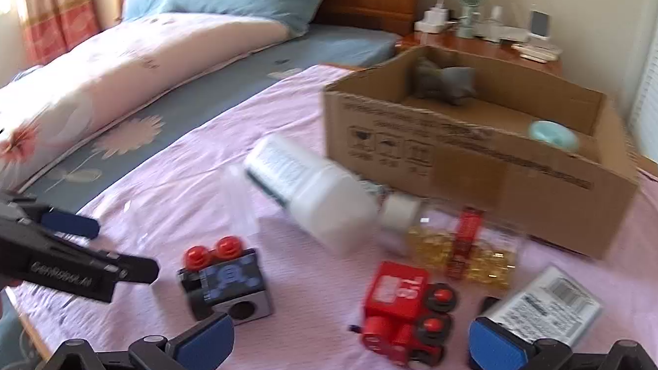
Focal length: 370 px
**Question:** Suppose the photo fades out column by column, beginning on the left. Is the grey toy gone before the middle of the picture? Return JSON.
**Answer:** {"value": "no"}

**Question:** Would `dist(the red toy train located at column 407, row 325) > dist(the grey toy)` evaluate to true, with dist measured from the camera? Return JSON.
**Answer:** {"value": "no"}

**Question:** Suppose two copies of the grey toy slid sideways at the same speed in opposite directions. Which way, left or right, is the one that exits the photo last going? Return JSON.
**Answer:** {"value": "left"}

